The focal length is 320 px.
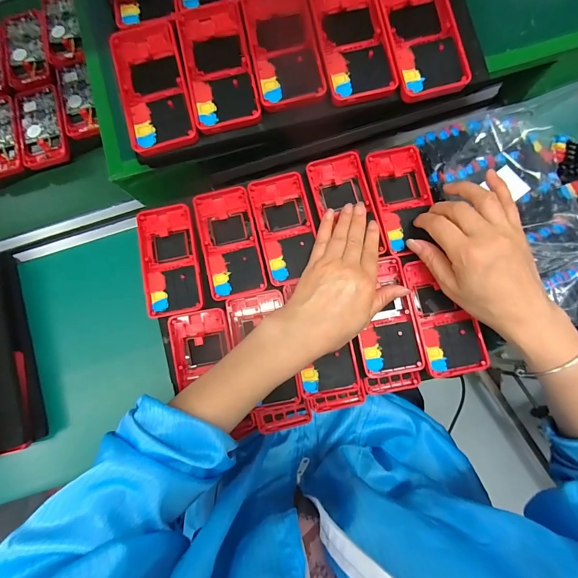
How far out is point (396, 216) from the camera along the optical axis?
35.3cm

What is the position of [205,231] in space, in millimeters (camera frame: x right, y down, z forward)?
(-96, -67, 367)

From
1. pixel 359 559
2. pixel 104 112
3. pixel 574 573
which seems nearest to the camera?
pixel 359 559

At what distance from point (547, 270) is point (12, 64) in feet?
2.674

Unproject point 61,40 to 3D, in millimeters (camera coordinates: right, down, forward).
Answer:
(-356, -388, 496)

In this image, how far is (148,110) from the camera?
12.21 inches

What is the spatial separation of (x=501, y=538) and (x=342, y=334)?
0.206 meters

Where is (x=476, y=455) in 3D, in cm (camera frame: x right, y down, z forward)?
(67.2, 59.4, 113.6)

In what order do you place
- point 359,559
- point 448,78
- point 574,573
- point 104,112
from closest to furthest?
1. point 359,559
2. point 574,573
3. point 448,78
4. point 104,112

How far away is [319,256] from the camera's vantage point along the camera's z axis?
1.073ft

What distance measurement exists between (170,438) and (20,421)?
0.883ft

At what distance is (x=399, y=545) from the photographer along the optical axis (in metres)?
0.223

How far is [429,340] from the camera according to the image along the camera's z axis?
1.100 ft

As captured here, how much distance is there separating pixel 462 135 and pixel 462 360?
278 millimetres

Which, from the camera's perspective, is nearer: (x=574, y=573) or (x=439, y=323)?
(x=574, y=573)

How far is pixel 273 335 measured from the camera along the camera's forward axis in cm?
28.2

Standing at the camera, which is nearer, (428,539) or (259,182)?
(428,539)

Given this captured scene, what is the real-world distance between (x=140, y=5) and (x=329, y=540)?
1.678 ft

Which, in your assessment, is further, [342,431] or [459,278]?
[342,431]

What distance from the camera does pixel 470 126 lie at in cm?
40.7

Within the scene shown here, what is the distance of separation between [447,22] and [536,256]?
0.266m

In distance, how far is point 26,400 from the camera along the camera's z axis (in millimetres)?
400

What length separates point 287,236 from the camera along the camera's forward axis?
360 mm
